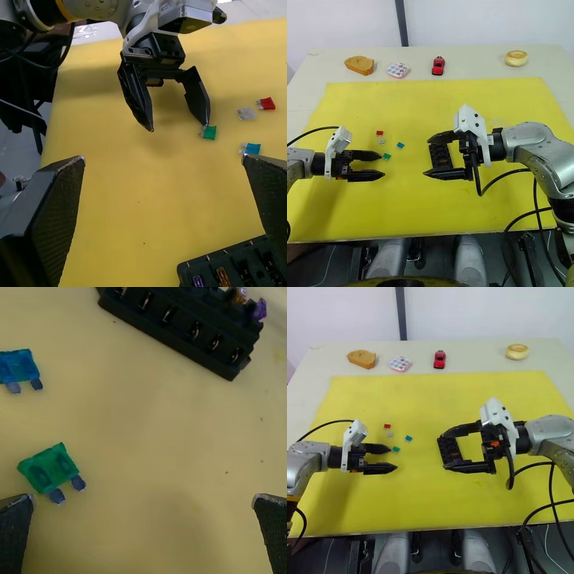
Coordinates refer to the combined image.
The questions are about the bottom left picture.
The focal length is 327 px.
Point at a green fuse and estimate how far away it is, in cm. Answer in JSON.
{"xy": [50, 469], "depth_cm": 10.9}
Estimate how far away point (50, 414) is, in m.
0.127
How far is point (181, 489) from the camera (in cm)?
13.3
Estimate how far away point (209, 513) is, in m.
0.131
